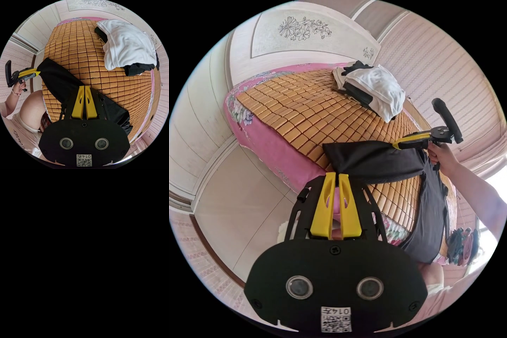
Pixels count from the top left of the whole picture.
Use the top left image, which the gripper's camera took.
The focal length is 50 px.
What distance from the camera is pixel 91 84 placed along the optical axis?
18.6 cm

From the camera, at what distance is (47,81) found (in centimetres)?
18.3

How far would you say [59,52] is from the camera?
18.1 centimetres

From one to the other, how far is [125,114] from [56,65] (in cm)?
41.2

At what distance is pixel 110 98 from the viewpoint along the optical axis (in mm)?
186

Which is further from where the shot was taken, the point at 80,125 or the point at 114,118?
the point at 114,118

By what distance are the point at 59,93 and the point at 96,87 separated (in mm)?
147

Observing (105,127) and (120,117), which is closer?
(105,127)

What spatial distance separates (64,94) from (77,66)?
12.4 cm

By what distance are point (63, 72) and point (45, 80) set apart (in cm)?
9.7

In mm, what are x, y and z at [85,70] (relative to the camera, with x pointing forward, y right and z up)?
(183, 4, 60)

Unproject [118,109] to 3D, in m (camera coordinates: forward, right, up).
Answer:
(0.183, 0.161, -0.111)

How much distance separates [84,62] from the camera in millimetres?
184

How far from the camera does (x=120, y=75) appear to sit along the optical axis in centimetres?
18.0

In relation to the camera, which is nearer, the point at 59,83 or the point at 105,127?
the point at 105,127

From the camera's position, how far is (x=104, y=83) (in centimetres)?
18.4

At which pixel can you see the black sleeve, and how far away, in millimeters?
[58,77], 179 millimeters

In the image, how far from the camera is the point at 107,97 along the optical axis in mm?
180
